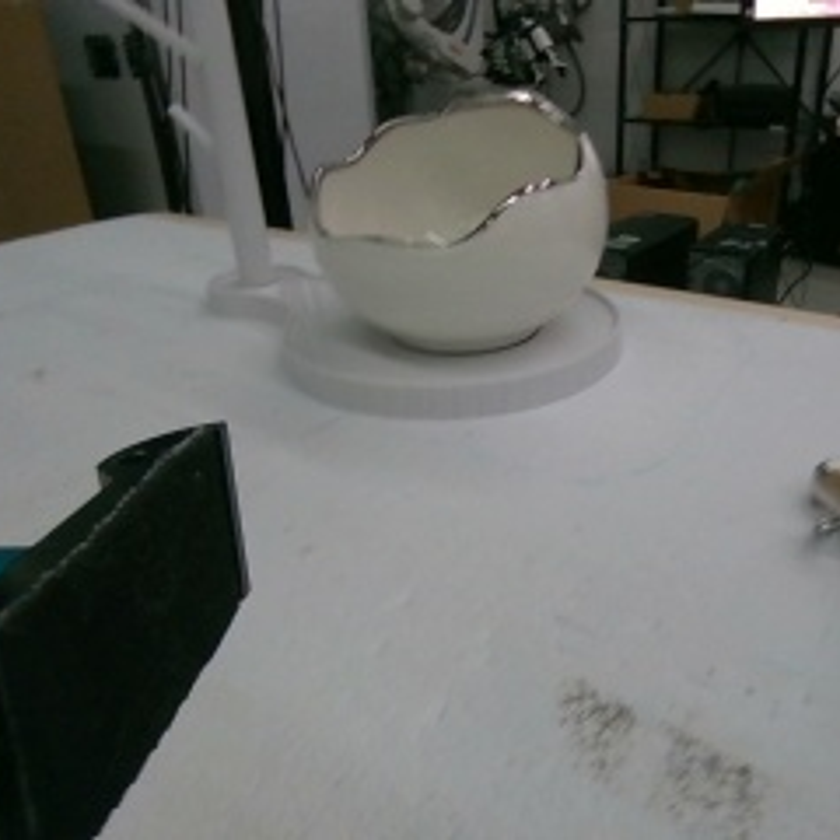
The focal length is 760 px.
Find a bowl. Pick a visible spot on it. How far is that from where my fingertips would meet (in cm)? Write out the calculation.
Where the fingertips would meet: pixel (581, 463), depth ≈ 11.2 cm
Bowl: pixel (463, 208), depth ≈ 38.7 cm
Ahead = object depth - fingertip depth = 38.7 - 11.2 = 27.5 cm
Right of the fingertips ≈ -3.8 cm
Down from the fingertips ≈ -11.4 cm
Total distance = sqrt(ahead^2 + right^2 + down^2) = sqrt(27.5^2 + (-3.8)^2 + (-11.4)^2) = 30.0 cm
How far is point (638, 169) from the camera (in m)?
3.216
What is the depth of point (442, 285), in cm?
30.2
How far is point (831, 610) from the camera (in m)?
0.207
